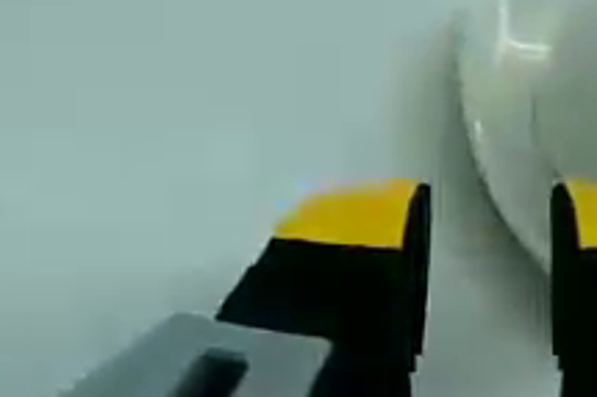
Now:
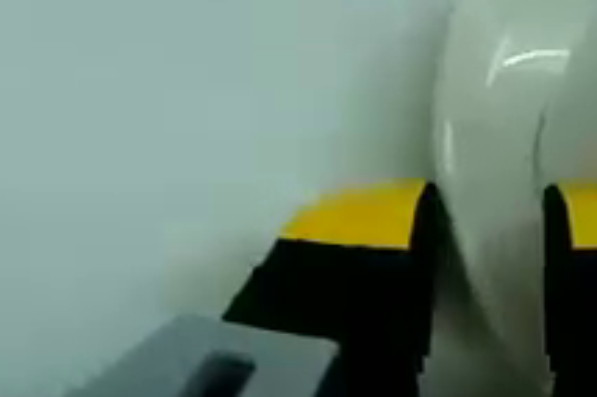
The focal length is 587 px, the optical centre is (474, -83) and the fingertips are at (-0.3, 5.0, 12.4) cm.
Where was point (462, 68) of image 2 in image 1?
[473, 78]
